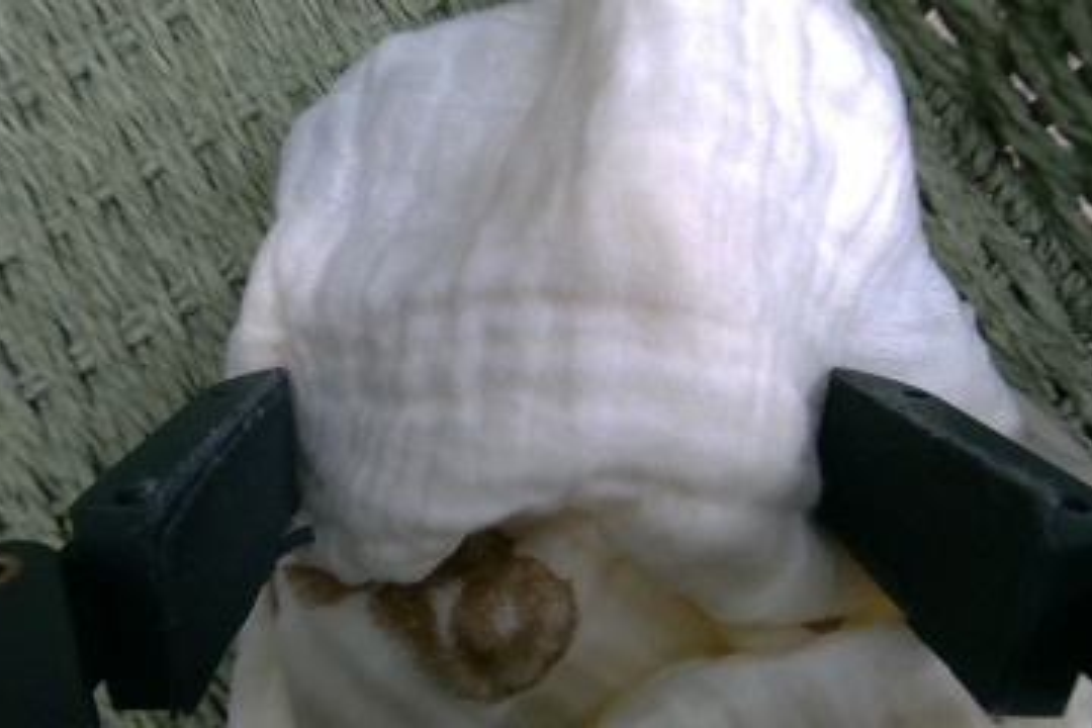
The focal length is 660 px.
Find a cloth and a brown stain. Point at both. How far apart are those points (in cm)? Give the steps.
Cloth: pixel (593, 247), depth ≈ 8.1 cm
Brown stain: pixel (480, 623), depth ≈ 8.7 cm
Gap in the image plane ≈ 5.1 cm
Depth gap = 8.7 - 8.1 = 0.6 cm
Straight-line distance = √(gap in the image plane² + depth gap²) = √(5.1² + 0.6²) = 5.1 cm
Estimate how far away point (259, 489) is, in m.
0.083
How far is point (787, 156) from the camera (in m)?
0.089
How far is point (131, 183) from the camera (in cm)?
12.6
